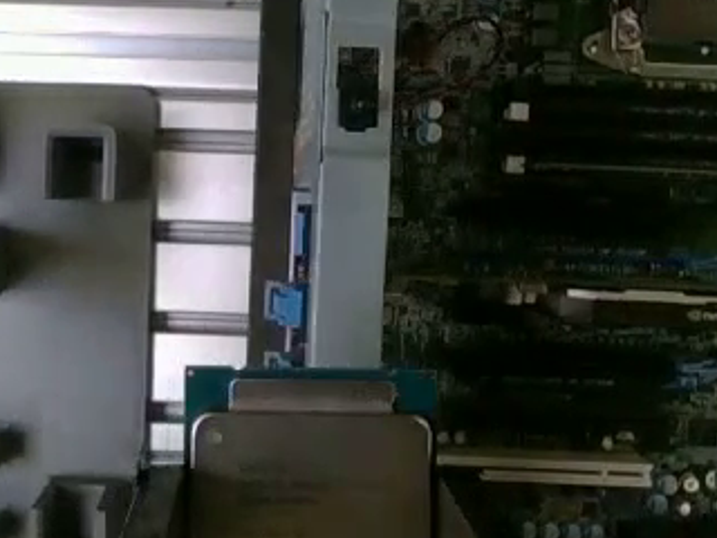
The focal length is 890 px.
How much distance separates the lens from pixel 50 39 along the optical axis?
0.36 meters

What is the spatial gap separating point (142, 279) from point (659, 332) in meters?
0.22

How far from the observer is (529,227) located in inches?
14.62

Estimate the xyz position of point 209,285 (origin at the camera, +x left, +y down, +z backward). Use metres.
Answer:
(0.065, 0.007, -0.379)

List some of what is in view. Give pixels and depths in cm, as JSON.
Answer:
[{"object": "cpu", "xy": [305, 514], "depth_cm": 15.8}, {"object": "green motherboard", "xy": [599, 243], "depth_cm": 37.5}]

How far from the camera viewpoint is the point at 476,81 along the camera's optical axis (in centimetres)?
36.3

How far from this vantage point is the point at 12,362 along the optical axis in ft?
1.20

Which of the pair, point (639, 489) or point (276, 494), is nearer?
point (276, 494)

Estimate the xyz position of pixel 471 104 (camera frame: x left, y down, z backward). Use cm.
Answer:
(-4.5, -6.7, -36.3)

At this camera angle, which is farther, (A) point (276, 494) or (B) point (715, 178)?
(B) point (715, 178)

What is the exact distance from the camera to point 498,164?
1.195ft

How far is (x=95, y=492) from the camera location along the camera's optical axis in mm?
369

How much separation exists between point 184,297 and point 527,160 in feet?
0.50

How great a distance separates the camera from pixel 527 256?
372 mm

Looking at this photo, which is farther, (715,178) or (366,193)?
(715,178)

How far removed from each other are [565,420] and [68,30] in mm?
265

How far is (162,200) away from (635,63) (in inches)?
7.95

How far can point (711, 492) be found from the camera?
38.9 centimetres
